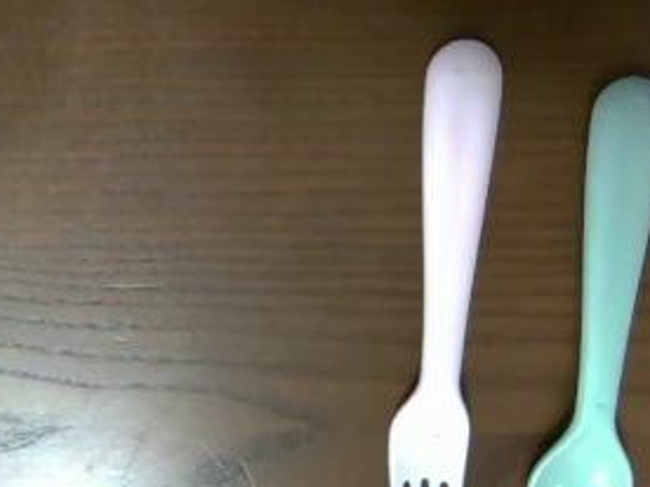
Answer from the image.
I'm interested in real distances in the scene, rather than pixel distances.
The Euclidean distance from the spot at pixel 279,147 to the spot at pixel 387,396 measures 8.7 cm.
Relative to the camera, the spot at pixel 632,419 sits at a depth of 26.4 cm.
Taking depth into account, the spot at pixel 154,483 and the spot at pixel 632,419 are 15.7 cm apart.
From the spot at pixel 554,394 to the spot at pixel 394,455 it is 5.5 cm.
The camera is separated from the spot at pixel 394,455 by 25.3 cm.
